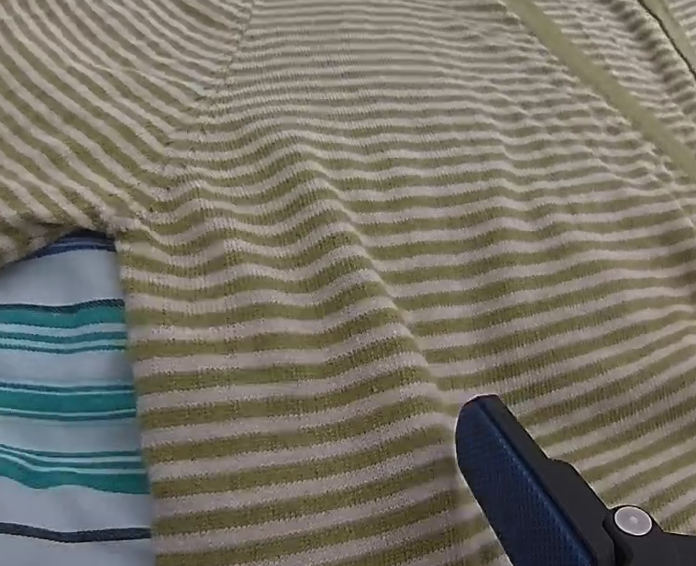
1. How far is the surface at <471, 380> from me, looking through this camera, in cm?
13.3 cm
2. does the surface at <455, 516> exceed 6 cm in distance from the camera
yes
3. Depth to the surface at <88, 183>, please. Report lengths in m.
0.144 m
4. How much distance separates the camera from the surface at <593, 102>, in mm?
215 mm
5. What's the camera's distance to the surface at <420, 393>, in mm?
125 mm
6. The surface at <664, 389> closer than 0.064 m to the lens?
no
